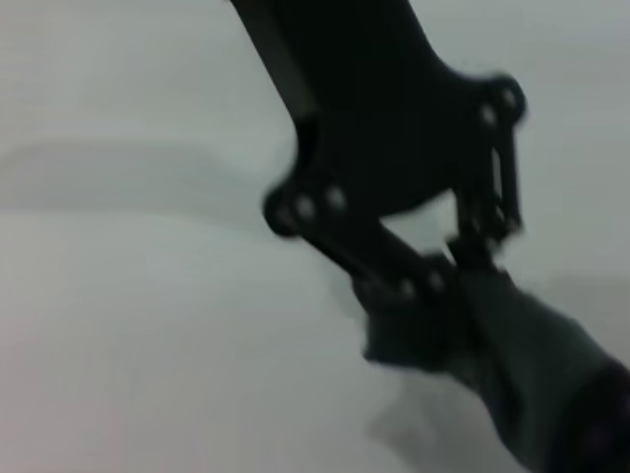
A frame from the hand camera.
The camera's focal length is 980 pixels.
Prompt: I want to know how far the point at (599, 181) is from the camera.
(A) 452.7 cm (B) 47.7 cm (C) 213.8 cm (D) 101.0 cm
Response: B

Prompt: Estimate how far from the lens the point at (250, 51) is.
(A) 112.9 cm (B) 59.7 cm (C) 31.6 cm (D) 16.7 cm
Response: B

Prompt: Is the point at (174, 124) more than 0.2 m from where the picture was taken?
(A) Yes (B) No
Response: A

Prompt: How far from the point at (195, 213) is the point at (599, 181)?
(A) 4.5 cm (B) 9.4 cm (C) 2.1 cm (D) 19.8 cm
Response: D

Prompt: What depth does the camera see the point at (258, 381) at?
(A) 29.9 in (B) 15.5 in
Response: B

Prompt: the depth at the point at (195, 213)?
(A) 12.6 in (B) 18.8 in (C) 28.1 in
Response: B

